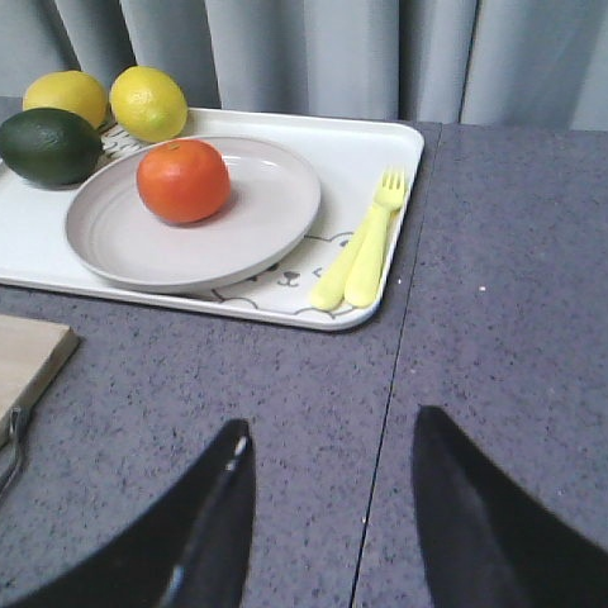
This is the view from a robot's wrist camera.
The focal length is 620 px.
true width of the orange seen at <184, 180> (metres) = 0.07
